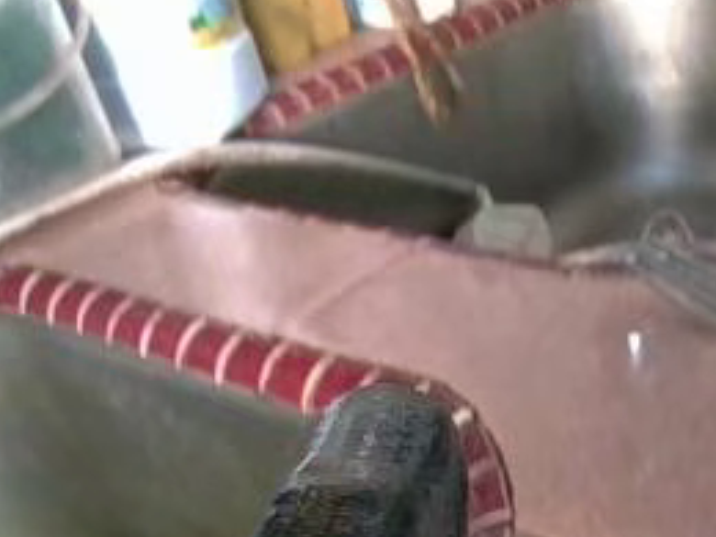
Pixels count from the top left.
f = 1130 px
Input: How much more remote from the camera is point <593, 23> than point <535, 455>? No need to be exact. Say it as you would aloud.
Output: forty-five centimetres
Input: How much distance separates the camera from point <541, 425>? No need to be exact. Say it as you would aloud.
Output: twenty-six centimetres
Input: Can you tell how far point <541, 265> is from the camera? No need to be exact. Say it as you would aloud.
Output: thirty-four centimetres
Input: What's the distance to point <213, 37> from the camera position? No need to be exact. Say it as you would aloud.
Output: fifty-two centimetres
Input: Tell me the distance between the camera and point <491, 370>. No need to be exact. Say it as you would aloud.
Output: twenty-nine centimetres
Input: Checking: how far is point <395, 119> from point <491, 370>? No need to be exact. Say it as you would aloud.
Output: thirty-four centimetres
Input: Along the viewing direction, how far away is point <395, 119>? No need to be exact. Say it as you would aloud.
Output: sixty-one centimetres
